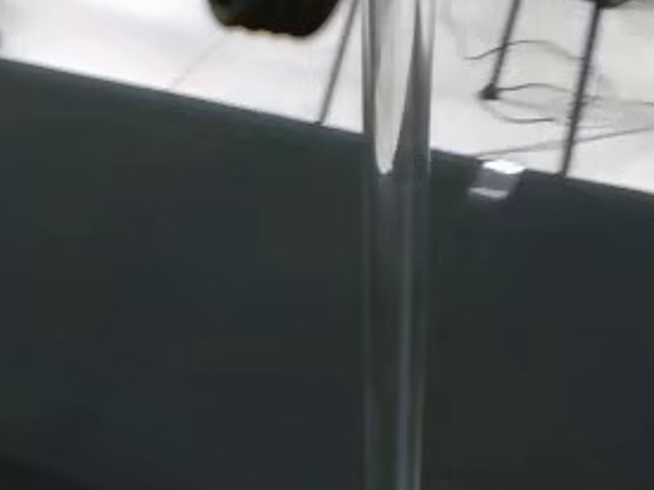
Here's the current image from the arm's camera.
How far does the camera sit from pixel (317, 55), in centimeters? Number only.
269.9
From this vantage point, how far off is pixel (348, 260), in centimeters? Number only.
71.2
What depth does the camera see pixel (250, 279) at, in centimeters? Number only.
69.2
which one is more distant pixel (526, 93) or pixel (53, 417)
pixel (526, 93)
